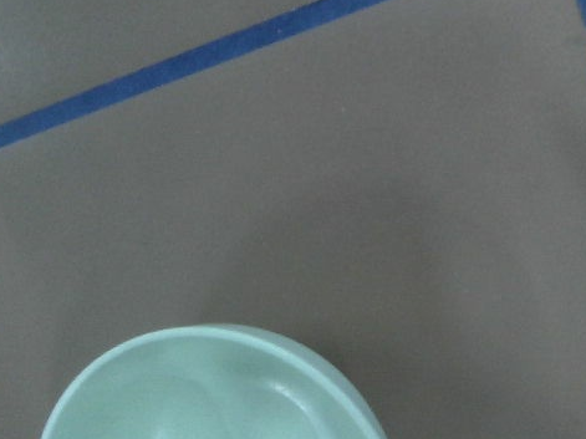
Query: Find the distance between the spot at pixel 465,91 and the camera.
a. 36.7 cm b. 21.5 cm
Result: b
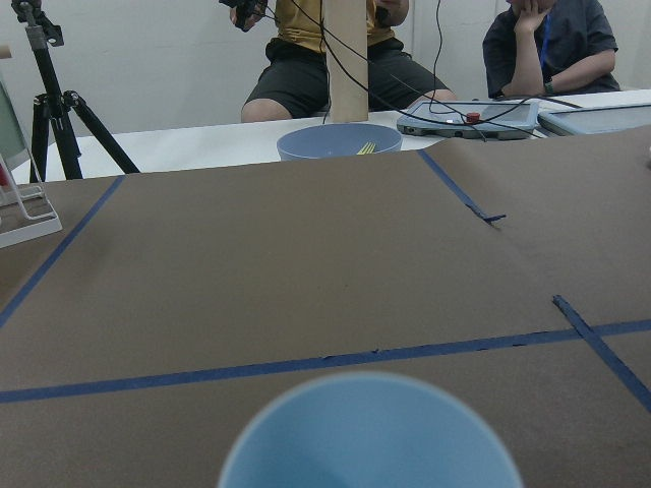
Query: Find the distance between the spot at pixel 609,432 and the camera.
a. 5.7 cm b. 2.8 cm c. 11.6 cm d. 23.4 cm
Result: d
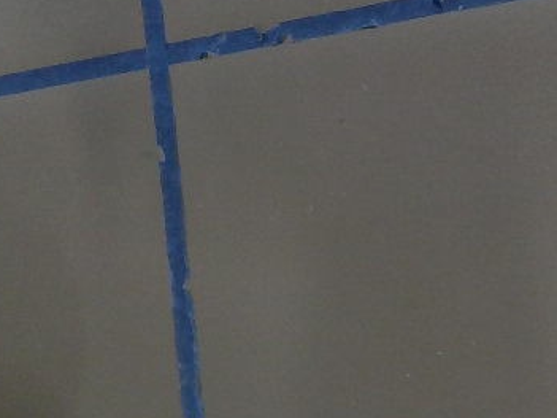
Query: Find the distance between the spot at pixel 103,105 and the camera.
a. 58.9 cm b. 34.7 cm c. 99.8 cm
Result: b
